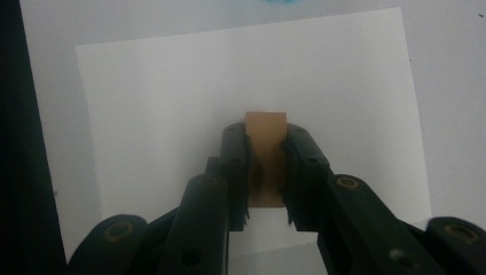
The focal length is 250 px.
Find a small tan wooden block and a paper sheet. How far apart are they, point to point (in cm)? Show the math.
Small tan wooden block: at (265, 124), depth ~ 9.1 cm
Paper sheet: at (319, 69), depth ~ 11.6 cm
Difference in the image plane ~ 3.8 cm
Depth difference = 11.6 - 9.1 = 2.5 cm
Distance = sqrt(difference in the image plane**2 + depth difference**2) = sqrt(3.8**2 + 2.5**2) = 4.5 cm
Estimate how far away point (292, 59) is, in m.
0.114
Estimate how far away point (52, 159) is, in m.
0.106
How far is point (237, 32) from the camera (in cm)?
11.2
